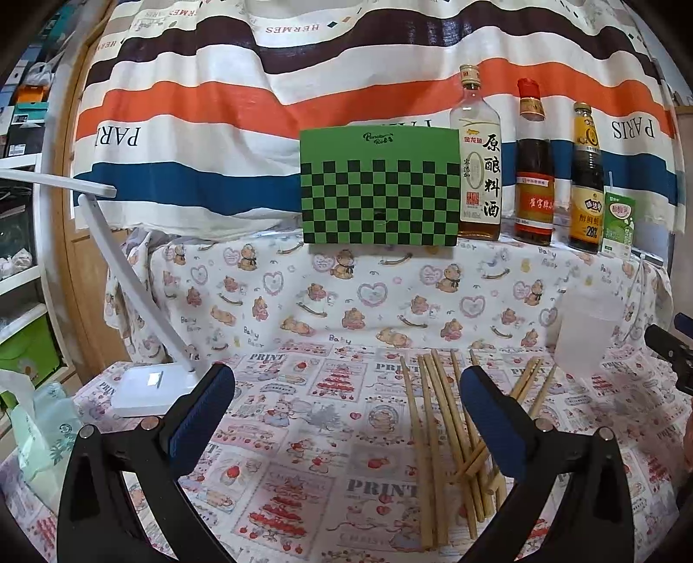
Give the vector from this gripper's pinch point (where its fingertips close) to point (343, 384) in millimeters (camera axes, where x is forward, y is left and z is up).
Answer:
(146, 2, -68)

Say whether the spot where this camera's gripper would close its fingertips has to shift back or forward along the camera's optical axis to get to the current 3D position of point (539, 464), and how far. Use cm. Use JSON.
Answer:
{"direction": "back", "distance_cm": 8.6}

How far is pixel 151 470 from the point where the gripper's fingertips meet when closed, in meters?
0.102

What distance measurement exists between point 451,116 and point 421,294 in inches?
9.64

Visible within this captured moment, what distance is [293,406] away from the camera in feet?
0.794

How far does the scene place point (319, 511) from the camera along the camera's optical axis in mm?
133

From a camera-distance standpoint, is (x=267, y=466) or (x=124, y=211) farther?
(x=124, y=211)

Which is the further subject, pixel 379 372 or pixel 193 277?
pixel 193 277

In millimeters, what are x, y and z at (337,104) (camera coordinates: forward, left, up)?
(295, 10, 248)

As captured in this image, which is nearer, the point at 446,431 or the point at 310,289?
the point at 446,431

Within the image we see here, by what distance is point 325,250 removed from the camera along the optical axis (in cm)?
31.4

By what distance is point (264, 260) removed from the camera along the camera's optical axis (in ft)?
1.094

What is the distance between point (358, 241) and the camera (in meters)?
0.287

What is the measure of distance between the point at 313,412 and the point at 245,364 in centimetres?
14.4

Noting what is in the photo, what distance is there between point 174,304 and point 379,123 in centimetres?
42.9

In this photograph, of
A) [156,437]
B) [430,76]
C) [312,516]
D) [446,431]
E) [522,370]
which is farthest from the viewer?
[430,76]

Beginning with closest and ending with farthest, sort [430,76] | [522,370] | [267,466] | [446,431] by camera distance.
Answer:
[267,466]
[446,431]
[522,370]
[430,76]

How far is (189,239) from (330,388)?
0.980 ft

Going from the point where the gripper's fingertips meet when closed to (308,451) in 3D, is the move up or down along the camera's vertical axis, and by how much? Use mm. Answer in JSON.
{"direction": "down", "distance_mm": 98}

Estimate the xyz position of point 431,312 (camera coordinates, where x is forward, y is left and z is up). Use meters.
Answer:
(0.323, -0.109, -0.029)

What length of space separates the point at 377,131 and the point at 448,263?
170mm

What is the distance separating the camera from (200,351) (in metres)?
0.388

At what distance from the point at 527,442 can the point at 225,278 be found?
0.375 meters

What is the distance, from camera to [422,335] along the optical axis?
0.337 m

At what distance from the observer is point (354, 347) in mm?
349

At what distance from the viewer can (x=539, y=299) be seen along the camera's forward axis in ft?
0.962

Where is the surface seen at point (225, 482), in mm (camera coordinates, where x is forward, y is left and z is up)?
(148, 91, -147)
